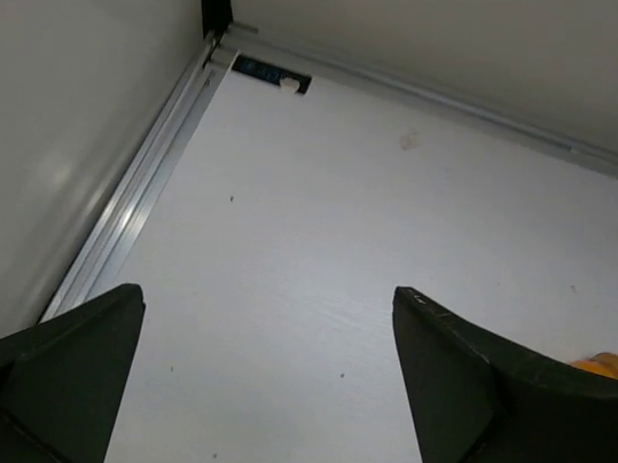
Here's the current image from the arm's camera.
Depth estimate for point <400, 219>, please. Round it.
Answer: The depth is 57 cm.
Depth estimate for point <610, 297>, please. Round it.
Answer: The depth is 55 cm.
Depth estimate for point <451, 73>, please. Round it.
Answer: The depth is 60 cm.
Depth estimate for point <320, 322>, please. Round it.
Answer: The depth is 52 cm.
